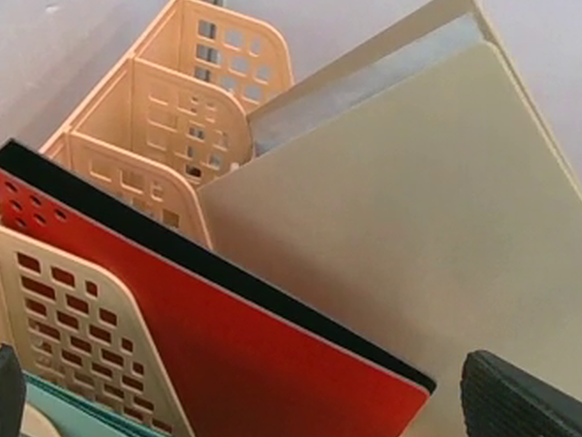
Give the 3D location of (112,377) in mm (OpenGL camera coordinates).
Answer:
(-110, -98, -459)

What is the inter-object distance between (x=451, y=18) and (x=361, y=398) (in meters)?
0.182

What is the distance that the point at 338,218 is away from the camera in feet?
1.221

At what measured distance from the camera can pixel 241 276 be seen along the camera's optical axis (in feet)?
1.166

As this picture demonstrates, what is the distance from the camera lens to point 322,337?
35.5 centimetres

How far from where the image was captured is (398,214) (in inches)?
13.75

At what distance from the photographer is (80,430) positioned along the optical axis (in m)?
0.330

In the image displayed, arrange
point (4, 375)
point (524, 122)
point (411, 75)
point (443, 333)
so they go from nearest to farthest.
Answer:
point (4, 375) → point (524, 122) → point (411, 75) → point (443, 333)

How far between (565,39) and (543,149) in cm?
34.5

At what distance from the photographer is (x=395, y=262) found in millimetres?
364

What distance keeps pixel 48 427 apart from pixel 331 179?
17.2cm

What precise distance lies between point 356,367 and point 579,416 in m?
0.256

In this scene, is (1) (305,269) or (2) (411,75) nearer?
(2) (411,75)

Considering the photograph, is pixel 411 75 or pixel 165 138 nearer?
pixel 411 75

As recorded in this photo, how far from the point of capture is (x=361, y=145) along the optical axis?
34.0cm

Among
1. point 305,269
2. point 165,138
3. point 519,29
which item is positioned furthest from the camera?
point 519,29

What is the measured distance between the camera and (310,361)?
371 millimetres

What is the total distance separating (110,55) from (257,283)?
1.037ft

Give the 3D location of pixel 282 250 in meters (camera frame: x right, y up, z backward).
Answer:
(-0.005, -0.018, -0.410)

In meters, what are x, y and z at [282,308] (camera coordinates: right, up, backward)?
(-0.004, -0.042, -0.355)

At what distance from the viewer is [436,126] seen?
31.5cm

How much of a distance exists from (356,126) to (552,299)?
11.1cm

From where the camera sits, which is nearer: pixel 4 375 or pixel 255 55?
pixel 4 375
